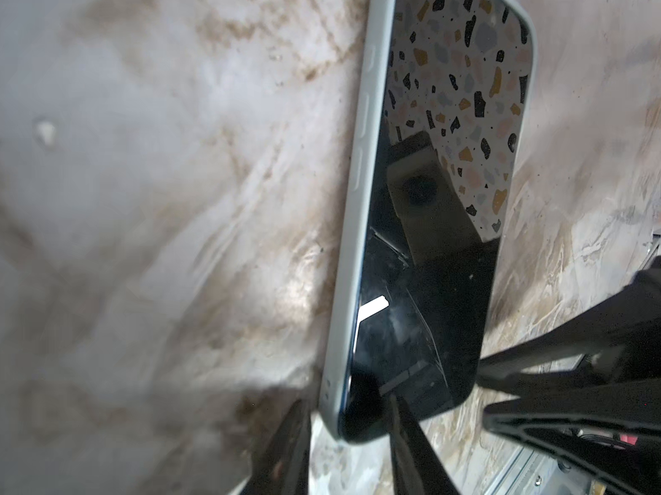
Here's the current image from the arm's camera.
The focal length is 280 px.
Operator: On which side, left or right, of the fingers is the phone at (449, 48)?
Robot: Right.
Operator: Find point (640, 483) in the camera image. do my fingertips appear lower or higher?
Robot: Higher.
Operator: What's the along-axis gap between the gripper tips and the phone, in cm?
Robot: About 5.0 centimetres.
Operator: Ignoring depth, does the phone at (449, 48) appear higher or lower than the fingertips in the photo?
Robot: Higher.
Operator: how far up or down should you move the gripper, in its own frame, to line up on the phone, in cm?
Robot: Up by 10.3 centimetres.
